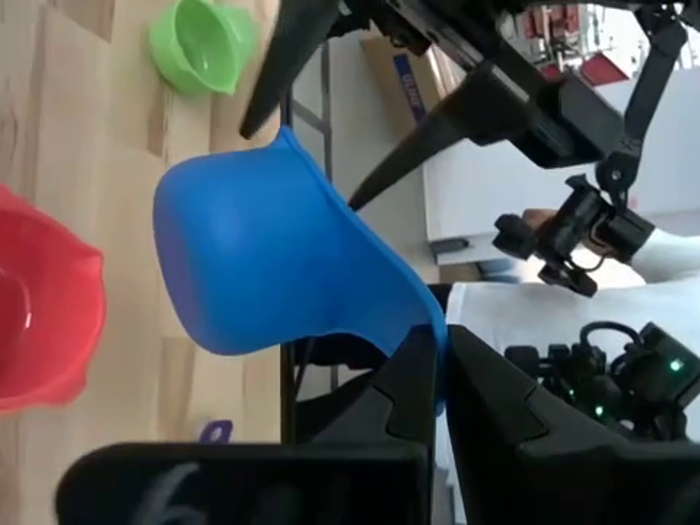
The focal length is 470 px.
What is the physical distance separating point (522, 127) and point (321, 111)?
2.228m

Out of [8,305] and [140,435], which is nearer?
[8,305]

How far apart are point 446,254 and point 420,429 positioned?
3599 millimetres

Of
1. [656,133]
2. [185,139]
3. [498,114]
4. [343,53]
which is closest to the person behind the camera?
[498,114]

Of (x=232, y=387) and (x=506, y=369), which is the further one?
(x=232, y=387)

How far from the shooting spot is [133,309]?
1.043 ft

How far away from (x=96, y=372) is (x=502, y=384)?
281mm

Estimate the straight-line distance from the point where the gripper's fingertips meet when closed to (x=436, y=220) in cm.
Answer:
345.4

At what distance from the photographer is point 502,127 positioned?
0.184 metres

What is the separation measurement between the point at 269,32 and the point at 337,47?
224.5 centimetres

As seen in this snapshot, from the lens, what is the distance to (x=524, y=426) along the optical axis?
0.060 meters

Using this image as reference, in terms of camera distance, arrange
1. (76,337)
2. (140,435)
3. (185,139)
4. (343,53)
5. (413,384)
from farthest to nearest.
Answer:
(343,53) → (185,139) → (140,435) → (76,337) → (413,384)

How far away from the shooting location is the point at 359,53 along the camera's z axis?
278.0 centimetres

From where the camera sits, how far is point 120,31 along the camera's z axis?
13.09 inches

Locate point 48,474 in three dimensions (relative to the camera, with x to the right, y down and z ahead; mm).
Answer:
(-157, 111, 262)

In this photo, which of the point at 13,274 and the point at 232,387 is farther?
the point at 232,387

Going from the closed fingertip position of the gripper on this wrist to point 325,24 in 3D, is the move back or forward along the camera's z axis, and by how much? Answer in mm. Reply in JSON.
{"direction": "forward", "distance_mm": 75}

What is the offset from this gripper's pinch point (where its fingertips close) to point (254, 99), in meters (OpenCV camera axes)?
(-0.057, -0.081, 0.075)

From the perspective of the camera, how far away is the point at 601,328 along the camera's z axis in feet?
2.483

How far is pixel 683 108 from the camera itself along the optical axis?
2.960 meters

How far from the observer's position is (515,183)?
10.553ft

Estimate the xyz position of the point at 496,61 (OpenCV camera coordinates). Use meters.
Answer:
(0.058, -0.079, 0.182)

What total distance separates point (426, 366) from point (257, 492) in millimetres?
48

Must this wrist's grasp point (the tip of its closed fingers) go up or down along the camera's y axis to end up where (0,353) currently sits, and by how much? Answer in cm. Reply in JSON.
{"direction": "down", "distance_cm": 2.2}

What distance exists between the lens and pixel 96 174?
30.7 centimetres

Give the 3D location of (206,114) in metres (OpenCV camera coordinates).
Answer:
(-0.115, -0.120, 0.395)

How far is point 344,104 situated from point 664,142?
7.277 feet
